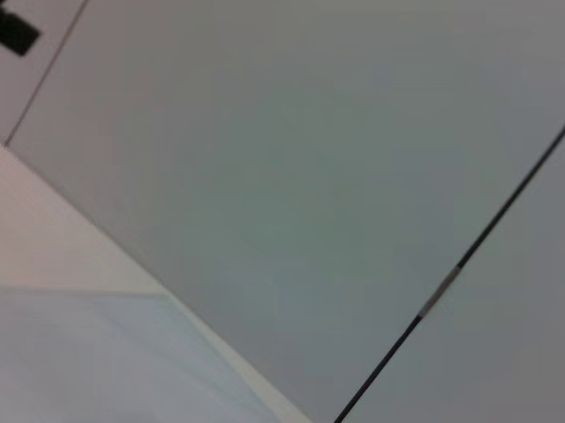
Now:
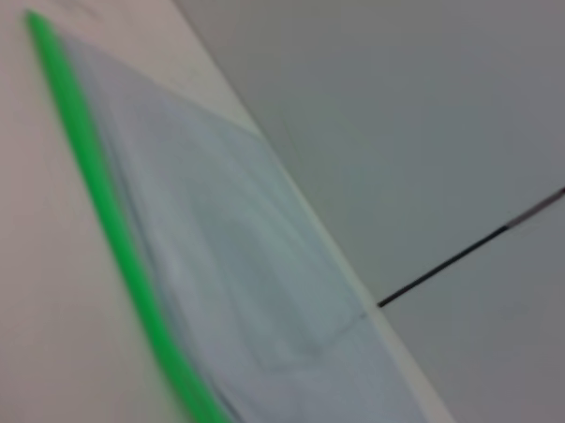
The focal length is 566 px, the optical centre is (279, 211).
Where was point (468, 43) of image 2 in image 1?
[326, 154]
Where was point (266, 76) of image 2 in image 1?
[152, 232]
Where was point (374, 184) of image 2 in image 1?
[284, 309]
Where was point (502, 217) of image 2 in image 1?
[412, 308]
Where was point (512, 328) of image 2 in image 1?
[460, 419]
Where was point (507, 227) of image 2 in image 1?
[420, 317]
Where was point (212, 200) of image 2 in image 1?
[92, 402]
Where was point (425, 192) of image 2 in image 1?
[334, 303]
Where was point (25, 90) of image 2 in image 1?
out of view
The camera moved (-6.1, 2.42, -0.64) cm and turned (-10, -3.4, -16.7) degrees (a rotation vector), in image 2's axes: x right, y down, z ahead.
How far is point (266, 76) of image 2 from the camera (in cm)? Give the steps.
Same point in image 1: (152, 232)
Lens distortion: small
With the camera's turn undone = (152, 232) rotated by (10, 3.4, 16.7) degrees = (199, 102)
Shift in x = 199 - 266 = -67 px
Pixels from centre = 199 - 279 = -80 px
Depth = (focal length * move right - pixels from centre * move ahead) / shift = (566 * (-6.1) - (-80) * (-0.64)) / (-67) = (-3452.6 - 51.2) / (-67) = -3503.8 / (-67) = 52.3 cm
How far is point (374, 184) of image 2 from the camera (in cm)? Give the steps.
Same point in image 1: (284, 309)
Lens distortion: small
With the camera's turn undone = (284, 309) rotated by (10, 3.4, 16.7) degrees = (303, 213)
Shift in x = 303 - 374 = -71 px
Pixels from centre = 303 - 279 = 24 px
Depth = (focal length * move right - pixels from centre * move ahead) / shift = (566 * (-6.1) - 24 * (-0.64)) / (-71) = (-3452.6 - (-15.36)) / (-71) = -3437.24 / (-71) = 48.4 cm
